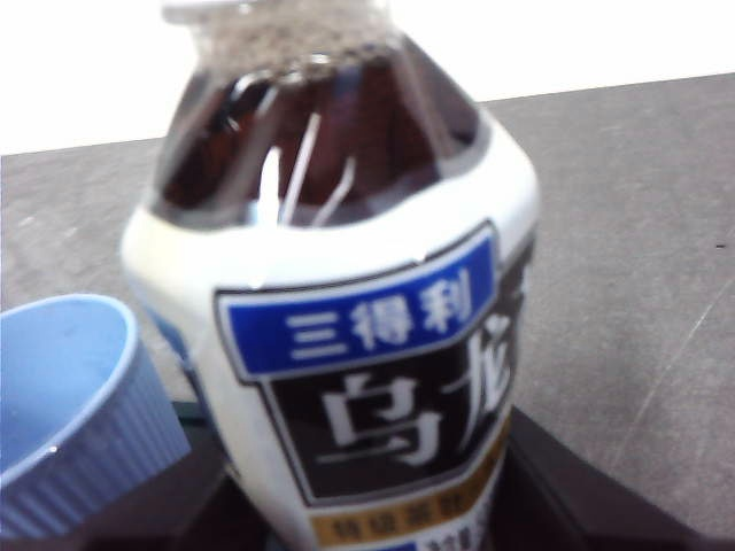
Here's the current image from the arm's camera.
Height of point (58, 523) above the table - 8.9 cm
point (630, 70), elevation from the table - 1.9 cm
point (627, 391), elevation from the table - 0.0 cm
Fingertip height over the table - 10.5 cm
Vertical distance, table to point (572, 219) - 0.0 cm
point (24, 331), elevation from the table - 10.4 cm
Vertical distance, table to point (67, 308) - 10.8 cm
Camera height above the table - 20.0 cm
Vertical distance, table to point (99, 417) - 10.8 cm
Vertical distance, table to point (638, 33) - 5.4 cm
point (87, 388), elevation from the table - 7.5 cm
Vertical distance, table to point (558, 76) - 2.3 cm
